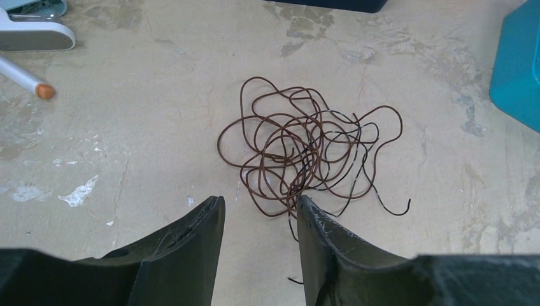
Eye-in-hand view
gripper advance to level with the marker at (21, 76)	4.6 inches.
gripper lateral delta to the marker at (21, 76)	7.9 inches left.
